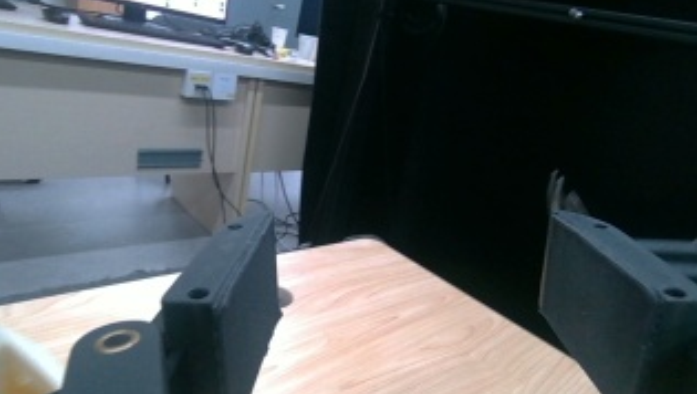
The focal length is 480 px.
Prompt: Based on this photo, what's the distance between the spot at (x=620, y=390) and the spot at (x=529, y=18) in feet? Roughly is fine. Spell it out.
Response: Five feet

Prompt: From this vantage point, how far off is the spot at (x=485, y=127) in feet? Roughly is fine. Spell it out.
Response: Five feet

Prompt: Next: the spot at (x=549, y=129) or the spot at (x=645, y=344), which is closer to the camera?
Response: The spot at (x=645, y=344)

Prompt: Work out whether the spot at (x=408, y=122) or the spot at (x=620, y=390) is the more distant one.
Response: The spot at (x=408, y=122)

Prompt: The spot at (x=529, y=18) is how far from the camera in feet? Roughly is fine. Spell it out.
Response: Four feet

